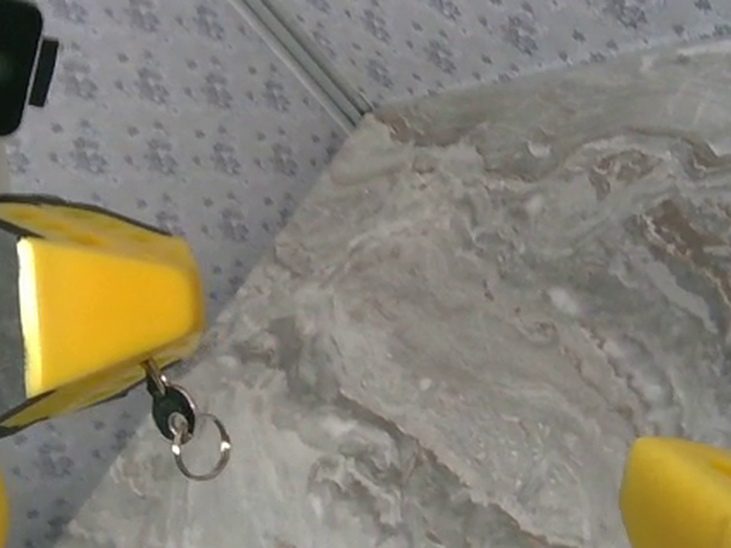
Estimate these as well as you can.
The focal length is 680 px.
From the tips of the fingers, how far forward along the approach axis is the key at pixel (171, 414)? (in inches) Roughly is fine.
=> 2 in
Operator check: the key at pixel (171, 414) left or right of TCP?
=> Left
